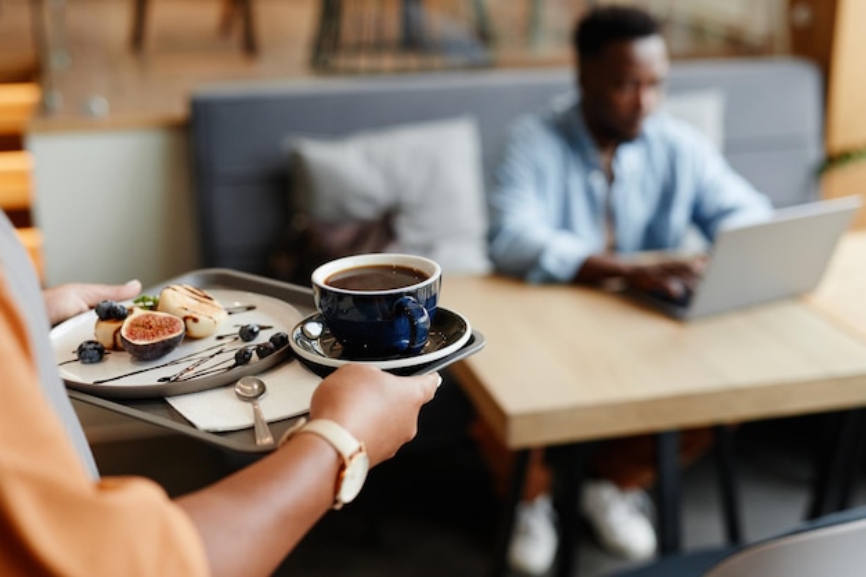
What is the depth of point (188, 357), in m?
0.843
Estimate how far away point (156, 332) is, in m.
0.850
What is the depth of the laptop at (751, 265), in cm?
177.1
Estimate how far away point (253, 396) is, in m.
0.785
